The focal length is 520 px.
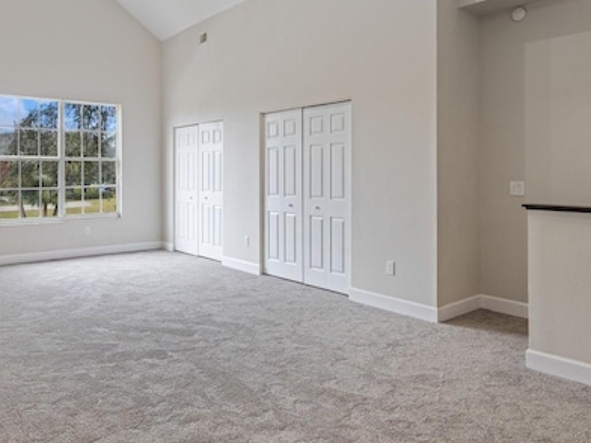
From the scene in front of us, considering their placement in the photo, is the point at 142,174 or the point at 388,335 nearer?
the point at 388,335

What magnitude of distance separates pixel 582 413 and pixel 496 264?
215 centimetres

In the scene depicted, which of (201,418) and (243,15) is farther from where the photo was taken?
(243,15)

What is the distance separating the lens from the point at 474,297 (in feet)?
16.1

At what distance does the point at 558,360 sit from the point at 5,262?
21.8 feet

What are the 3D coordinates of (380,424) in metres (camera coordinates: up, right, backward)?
(-1.01, 0.42, -2.68)

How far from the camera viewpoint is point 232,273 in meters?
6.45

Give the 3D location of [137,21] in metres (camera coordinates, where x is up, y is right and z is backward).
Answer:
(3.18, -2.51, -7.95)

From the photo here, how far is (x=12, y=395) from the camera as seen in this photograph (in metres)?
2.93

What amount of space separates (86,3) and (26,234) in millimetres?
3494

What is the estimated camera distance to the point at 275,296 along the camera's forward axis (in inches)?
209

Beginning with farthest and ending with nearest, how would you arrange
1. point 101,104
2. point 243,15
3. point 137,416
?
point 101,104, point 243,15, point 137,416

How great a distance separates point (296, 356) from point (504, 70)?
314 cm

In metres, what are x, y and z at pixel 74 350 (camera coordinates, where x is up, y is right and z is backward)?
(-0.91, -1.58, -3.68)

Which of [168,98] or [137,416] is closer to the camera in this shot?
[137,416]

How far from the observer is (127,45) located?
310 inches

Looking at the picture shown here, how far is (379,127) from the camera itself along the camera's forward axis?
4.83 m

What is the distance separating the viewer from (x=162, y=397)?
294cm

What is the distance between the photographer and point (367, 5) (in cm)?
484

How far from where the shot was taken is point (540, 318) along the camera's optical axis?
3.40m

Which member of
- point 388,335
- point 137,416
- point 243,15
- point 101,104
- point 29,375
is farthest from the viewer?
point 101,104

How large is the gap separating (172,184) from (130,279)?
97.4 inches

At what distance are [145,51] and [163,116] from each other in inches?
41.9
